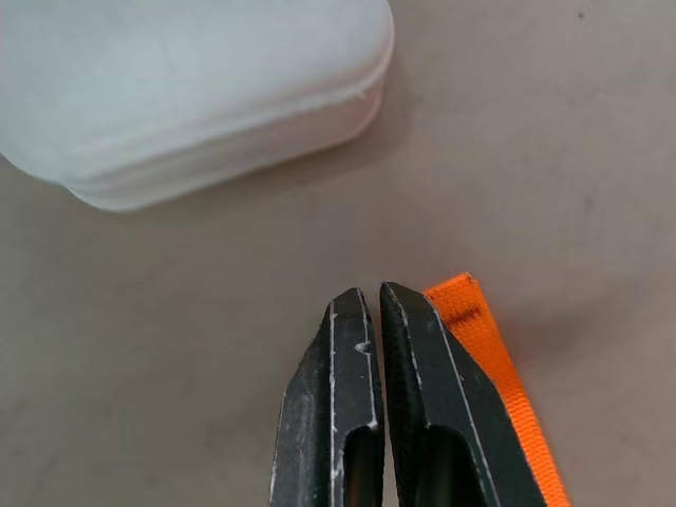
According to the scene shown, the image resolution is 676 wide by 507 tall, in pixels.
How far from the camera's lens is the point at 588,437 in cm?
9.7

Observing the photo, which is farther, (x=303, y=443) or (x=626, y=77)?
(x=626, y=77)

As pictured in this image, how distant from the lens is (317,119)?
10.0 centimetres

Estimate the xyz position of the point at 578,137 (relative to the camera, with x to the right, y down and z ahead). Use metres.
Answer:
(0.070, -0.033, 0.117)

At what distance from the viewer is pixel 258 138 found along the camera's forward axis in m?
0.098

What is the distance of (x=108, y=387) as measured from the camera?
0.096 metres

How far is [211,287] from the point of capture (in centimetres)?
10.3

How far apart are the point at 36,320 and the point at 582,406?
136 mm

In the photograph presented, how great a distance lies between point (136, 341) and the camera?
9.9cm

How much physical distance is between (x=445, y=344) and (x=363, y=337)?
0.55 inches

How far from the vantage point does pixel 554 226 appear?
0.110 meters

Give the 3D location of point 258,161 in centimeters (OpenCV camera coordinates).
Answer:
(-1.9, -2.3, 10.5)

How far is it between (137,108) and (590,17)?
132 millimetres

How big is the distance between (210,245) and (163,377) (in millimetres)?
33

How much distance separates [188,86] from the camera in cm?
8.9

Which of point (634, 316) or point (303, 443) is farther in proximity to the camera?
point (634, 316)

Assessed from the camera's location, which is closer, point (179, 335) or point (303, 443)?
point (303, 443)
